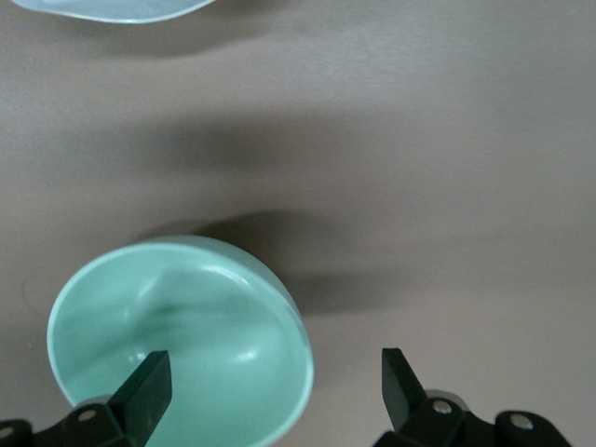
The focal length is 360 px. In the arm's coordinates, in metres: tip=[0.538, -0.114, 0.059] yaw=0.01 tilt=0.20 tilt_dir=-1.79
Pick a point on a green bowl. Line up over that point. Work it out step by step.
Green bowl: at (193, 297)
Going straight down, the gripper lands at: (282, 316)
Offset right in the picture: about -0.059 m
Offset up in the picture: about -0.005 m (measured parallel to the ground, though from here the point appears above the landing spot)
Picture right, in the arm's axes = (cos(yaw), sin(yaw)) = (cos(0.01), sin(0.01)) = (1.000, 0.010)
Picture up, in the arm's axes = (-sin(yaw), cos(yaw)) = (-0.010, 1.000)
Move = offset right * picture right + offset up * picture up = -0.059 * (1.000, 0.010) + (-0.005) * (-0.010, 1.000) = (-0.059, -0.006) m
New position = tip + move = (0.538, -0.114) + (-0.059, -0.006) = (0.479, -0.120) m
Distance to move = sqrt((-0.059)^2 + (-0.006)^2) = 0.059 m
Already lined up (within 0.02 m)? 0.059 >= 0.02, so no
